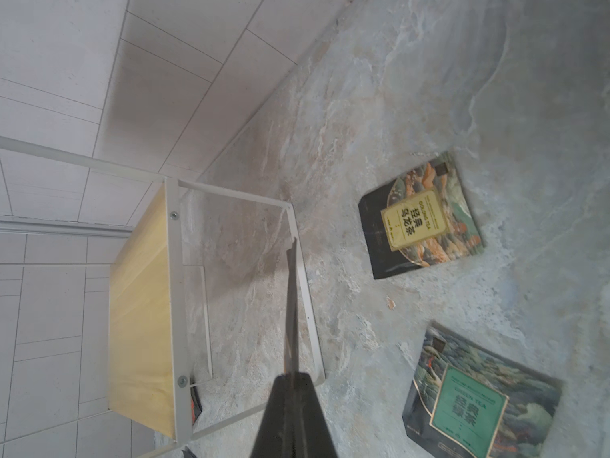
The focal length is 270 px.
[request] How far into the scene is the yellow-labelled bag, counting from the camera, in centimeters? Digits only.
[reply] 23.1
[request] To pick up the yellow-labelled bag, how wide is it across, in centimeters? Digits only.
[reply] 9.1
